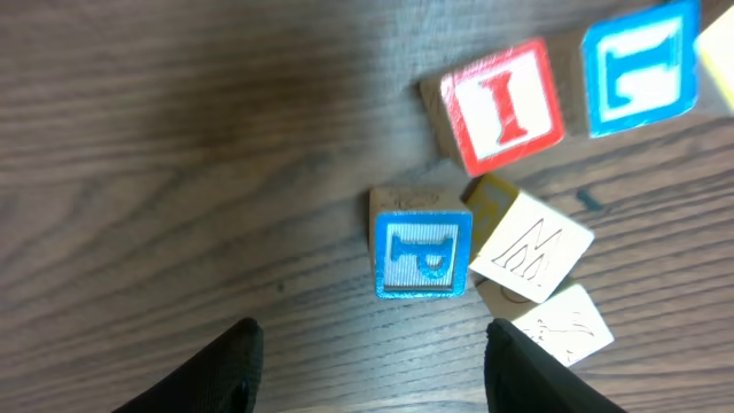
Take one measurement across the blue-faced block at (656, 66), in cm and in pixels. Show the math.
Actual size ≈ 3.1 cm
Opposite edges: (585, 73), (695, 63)
Size in pixels = √((695 − 585)² + (73 − 63)²) = 110 px
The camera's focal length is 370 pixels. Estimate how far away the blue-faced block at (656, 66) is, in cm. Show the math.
Depth = focal length × actual size / size in pixels = 370 × 3.1 / 110 = 10.4 cm
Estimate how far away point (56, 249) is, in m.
0.14
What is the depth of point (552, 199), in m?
0.15
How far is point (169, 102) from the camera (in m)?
0.13
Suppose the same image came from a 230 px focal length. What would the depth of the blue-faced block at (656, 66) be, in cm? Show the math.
Depth = focal length × actual size / size in pixels = 230 × 3.1 / 110 = 6.5 cm
